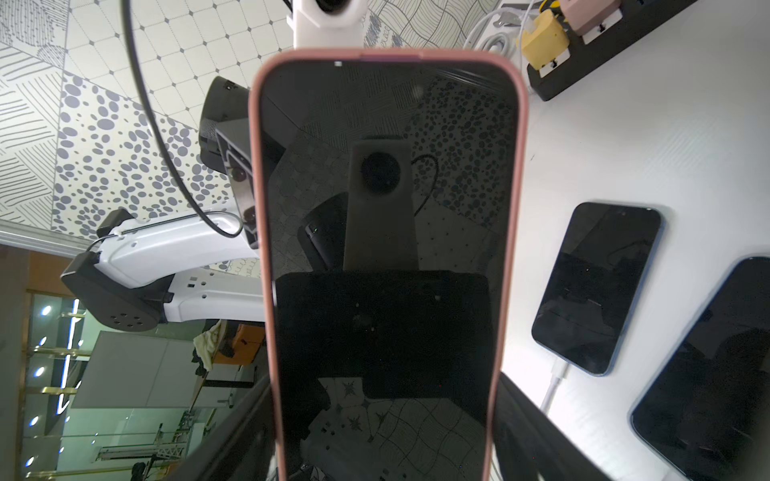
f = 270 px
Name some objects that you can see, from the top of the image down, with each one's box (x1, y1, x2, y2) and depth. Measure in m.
1. black power strip: [527, 0, 696, 101], 0.279 m
2. white charging cable: [463, 0, 534, 59], 0.451 m
3. yellow plug: [521, 9, 569, 70], 0.319 m
4. black smartphone: [531, 202, 662, 375], 0.257 m
5. white charging cable: [540, 357, 569, 414], 0.264 m

